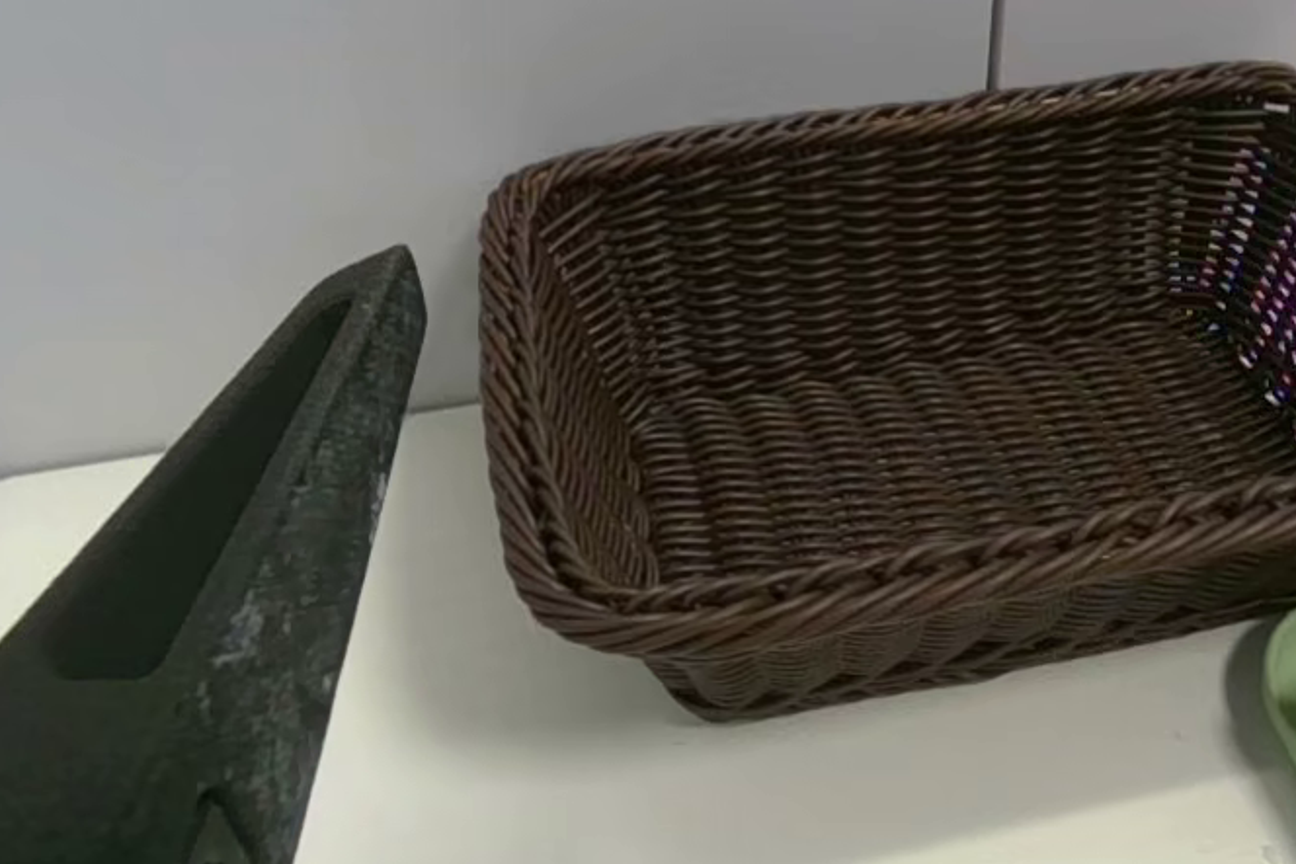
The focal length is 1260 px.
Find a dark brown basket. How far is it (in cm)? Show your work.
Location: (941, 418)
Endpoints: (992, 95), (1087, 652)
Size in the image = √((1087 - 992)² + (652 - 95)²) = 565 px
True size ≈ 18.9 cm
Depth = focal length · true size / size in the image = 1260 · 18.9 / 565 = 42.1 cm
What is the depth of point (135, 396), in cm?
46.4
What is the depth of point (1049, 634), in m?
0.370
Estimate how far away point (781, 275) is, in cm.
45.6
